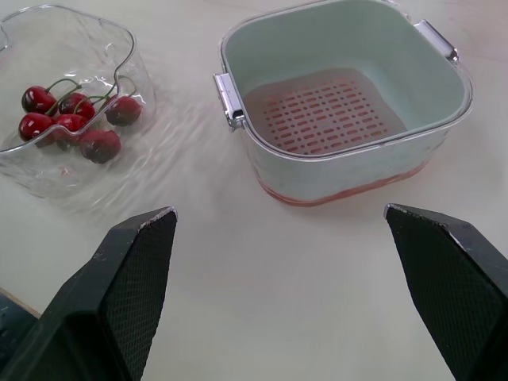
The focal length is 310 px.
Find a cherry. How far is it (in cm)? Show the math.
Position in the image: (99, 146)
Endpoints: (87, 158), (113, 132)
Span in pixels = sqrt((113 - 87)^2 + (158 - 132)^2) = 37 px
Physical span ≈ 3.2 cm
Depth = focal length * physical span / span in pixels = 310 * 3.2 / 37 = 26.8 cm
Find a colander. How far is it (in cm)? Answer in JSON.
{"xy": [343, 94], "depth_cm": 27.9}
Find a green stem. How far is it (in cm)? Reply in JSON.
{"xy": [62, 79], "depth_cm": 33.7}
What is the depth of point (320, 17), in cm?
25.2
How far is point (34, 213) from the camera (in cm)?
25.6
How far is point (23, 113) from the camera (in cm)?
32.0
